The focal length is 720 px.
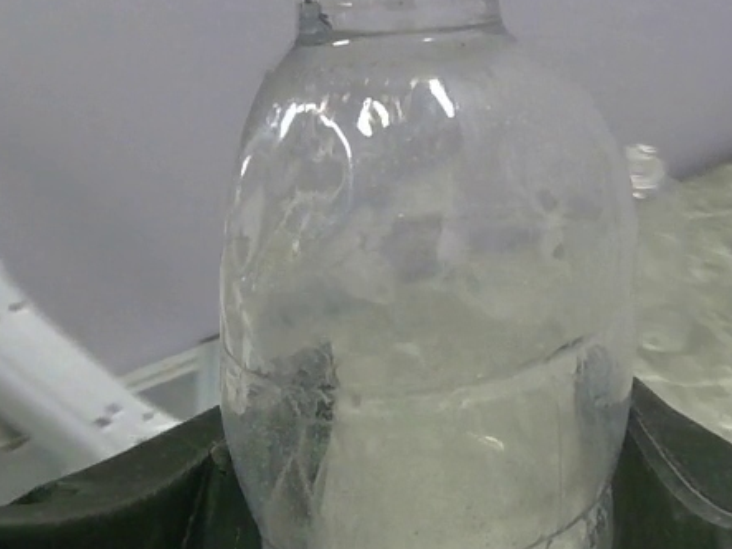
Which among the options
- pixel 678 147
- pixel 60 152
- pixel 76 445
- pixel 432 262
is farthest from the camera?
pixel 678 147

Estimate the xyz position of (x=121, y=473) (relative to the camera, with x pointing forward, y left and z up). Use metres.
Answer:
(0.089, 0.028, -0.023)

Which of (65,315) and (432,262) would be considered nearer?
(432,262)

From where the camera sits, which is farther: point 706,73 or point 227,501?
point 706,73

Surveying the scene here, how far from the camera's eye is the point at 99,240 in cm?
77.1

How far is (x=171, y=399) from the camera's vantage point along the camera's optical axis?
0.818 m

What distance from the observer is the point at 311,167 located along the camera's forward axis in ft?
0.262

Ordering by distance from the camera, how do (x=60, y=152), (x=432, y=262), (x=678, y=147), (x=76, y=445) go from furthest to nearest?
(x=678, y=147), (x=60, y=152), (x=76, y=445), (x=432, y=262)

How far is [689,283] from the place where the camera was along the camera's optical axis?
0.672 metres

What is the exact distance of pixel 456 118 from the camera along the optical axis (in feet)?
0.255

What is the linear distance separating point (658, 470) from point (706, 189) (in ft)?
2.551

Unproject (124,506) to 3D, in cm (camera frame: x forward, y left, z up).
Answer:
(7.3, 2.3, -2.2)

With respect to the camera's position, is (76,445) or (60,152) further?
(60,152)

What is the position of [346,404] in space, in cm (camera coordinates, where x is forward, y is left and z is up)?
(7.9, 0.2, -1.4)

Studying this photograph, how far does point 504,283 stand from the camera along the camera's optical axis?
0.077 meters

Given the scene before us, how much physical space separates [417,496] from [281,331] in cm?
2.4

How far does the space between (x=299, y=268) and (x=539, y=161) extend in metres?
0.029

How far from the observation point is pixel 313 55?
84 mm

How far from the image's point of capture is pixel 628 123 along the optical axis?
764 mm

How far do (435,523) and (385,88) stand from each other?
1.93 inches

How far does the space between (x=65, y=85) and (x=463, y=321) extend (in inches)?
26.59

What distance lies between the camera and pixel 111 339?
847mm

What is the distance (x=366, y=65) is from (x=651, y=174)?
488 mm
